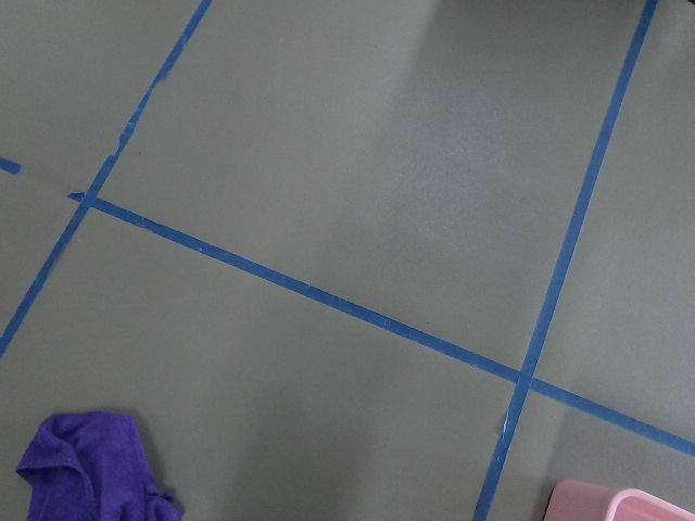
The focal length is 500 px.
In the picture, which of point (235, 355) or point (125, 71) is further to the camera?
point (125, 71)

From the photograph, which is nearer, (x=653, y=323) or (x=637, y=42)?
(x=653, y=323)

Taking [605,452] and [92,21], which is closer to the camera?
[605,452]

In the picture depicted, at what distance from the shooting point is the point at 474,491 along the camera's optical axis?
37.9 cm

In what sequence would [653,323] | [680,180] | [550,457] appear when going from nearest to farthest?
[550,457]
[653,323]
[680,180]

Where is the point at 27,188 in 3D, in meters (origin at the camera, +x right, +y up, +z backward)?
(-0.283, 0.062, -0.442)

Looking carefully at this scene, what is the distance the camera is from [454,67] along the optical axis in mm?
470

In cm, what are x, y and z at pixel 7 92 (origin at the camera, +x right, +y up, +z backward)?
(-31.9, 15.5, -46.6)

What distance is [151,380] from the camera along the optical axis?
0.40 m

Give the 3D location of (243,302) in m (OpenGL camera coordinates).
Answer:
(-0.087, -0.036, -0.416)

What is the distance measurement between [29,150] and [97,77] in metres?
0.09

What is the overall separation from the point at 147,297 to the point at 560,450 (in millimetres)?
352

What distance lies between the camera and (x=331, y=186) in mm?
442

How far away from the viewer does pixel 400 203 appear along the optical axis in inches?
17.22

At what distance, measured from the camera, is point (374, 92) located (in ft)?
1.52

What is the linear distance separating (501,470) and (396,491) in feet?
0.27

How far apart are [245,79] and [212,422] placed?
0.31 metres

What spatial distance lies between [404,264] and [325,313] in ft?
0.26

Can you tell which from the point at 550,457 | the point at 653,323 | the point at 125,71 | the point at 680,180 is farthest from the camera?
the point at 125,71

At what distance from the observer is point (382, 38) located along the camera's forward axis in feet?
1.57

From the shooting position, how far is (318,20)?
485 millimetres

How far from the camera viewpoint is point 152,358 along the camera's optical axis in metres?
0.41

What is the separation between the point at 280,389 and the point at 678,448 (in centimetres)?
31.1
